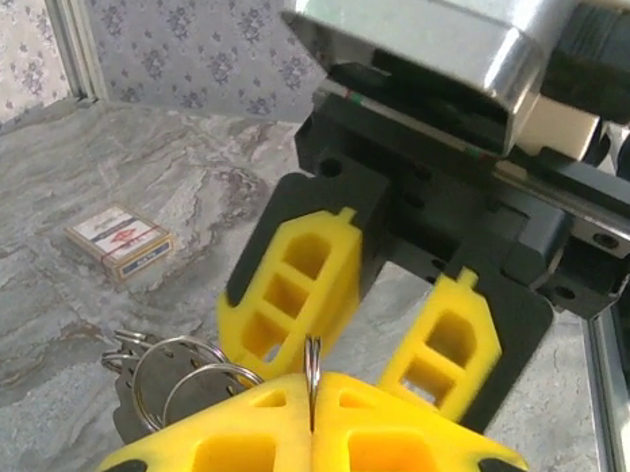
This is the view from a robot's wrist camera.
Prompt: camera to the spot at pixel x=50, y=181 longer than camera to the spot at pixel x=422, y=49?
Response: Yep

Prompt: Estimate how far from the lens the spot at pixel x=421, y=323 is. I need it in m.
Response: 0.123 meters

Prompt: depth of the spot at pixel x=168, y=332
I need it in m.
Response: 0.396 meters

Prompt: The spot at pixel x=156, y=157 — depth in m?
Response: 0.620 meters

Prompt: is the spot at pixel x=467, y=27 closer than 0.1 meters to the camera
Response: Yep

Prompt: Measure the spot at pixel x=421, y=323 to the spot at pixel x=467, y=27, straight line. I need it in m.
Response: 0.069 meters

